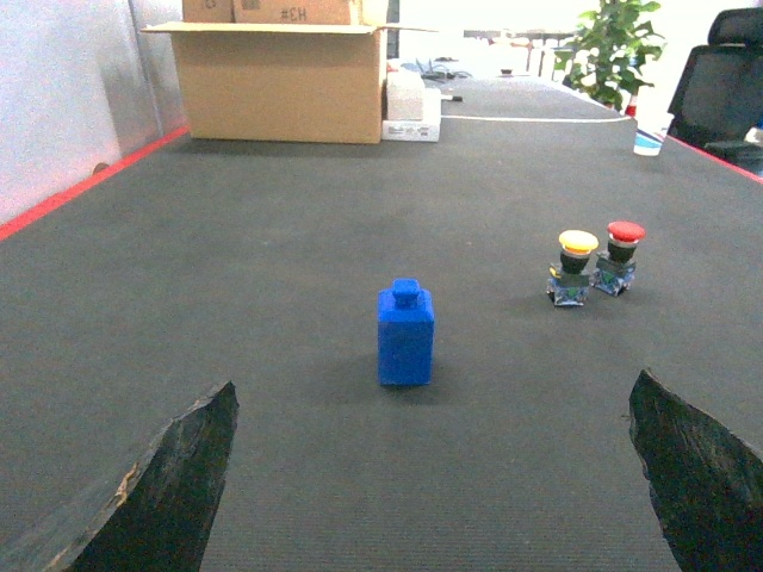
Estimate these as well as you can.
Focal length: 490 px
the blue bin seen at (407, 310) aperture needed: 44 millimetres
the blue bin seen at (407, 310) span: 94 millimetres
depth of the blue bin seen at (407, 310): 389 millimetres
